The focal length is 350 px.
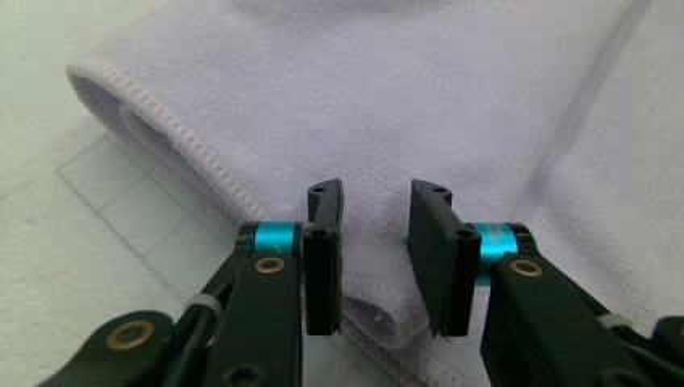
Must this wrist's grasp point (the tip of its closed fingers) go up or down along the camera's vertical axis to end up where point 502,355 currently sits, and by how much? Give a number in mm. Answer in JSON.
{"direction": "down", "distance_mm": 24}

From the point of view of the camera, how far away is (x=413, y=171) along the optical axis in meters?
0.110

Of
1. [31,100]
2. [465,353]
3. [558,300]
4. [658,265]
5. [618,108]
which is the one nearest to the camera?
[558,300]

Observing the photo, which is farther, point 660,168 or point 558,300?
point 660,168

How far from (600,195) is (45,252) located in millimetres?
186

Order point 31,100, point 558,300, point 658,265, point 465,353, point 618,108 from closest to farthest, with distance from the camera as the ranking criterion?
point 558,300 → point 465,353 → point 658,265 → point 31,100 → point 618,108

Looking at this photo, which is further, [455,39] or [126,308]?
[455,39]

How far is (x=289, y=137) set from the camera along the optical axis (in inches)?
4.21

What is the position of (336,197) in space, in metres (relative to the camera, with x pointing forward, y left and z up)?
(0.086, 0.001, -0.001)

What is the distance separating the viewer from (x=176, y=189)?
0.120 m

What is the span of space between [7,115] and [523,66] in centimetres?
21.1

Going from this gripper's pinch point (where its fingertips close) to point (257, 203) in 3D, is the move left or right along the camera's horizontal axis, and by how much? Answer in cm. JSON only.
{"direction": "left", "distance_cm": 3.2}

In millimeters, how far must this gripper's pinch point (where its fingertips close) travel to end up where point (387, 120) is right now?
35

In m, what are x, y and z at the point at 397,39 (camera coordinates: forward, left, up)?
(0.151, -0.024, 0.067)

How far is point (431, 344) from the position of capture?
8.6 centimetres

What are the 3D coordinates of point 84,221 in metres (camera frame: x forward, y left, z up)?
(0.114, 0.084, -0.009)

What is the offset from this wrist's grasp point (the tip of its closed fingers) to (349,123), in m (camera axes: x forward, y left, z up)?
(0.003, 0.007, 0.031)

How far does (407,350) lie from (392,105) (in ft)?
0.268

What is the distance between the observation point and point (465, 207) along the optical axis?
106mm

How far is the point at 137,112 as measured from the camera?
0.308 feet

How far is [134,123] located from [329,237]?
0.073 metres

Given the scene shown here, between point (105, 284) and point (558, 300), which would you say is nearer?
point (558, 300)

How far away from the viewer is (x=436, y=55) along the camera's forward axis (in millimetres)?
151

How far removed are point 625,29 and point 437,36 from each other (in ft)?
0.362

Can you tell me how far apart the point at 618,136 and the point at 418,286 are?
0.124 meters

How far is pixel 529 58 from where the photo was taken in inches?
6.38

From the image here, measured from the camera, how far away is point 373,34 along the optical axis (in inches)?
5.86
